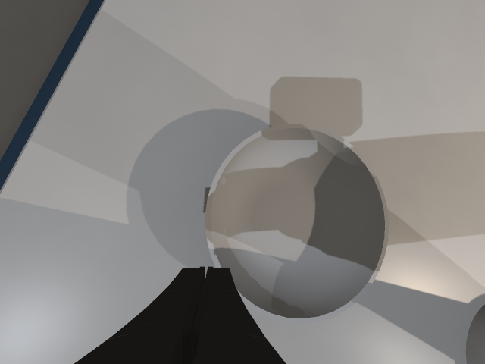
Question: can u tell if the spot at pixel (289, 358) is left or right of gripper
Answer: Right

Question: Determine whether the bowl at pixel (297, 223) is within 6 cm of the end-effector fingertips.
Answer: Nope

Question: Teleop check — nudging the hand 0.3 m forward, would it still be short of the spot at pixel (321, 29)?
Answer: Nope

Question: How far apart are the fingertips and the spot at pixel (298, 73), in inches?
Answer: 7.7 in

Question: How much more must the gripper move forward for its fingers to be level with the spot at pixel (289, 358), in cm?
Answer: 9.4 cm

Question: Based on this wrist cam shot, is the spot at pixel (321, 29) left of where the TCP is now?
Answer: Nope

